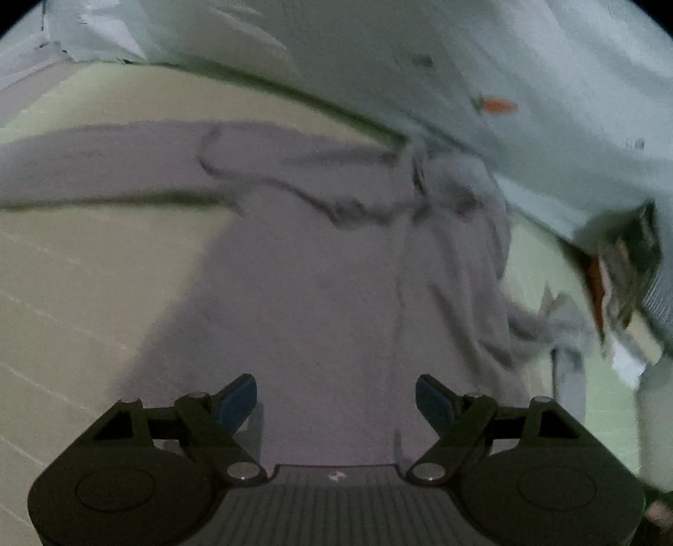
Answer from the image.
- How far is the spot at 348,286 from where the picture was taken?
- That's 23.9 cm.
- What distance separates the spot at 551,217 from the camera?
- It's about 47.3 cm away.
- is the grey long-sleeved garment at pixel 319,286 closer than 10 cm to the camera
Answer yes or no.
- no
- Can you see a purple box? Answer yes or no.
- no
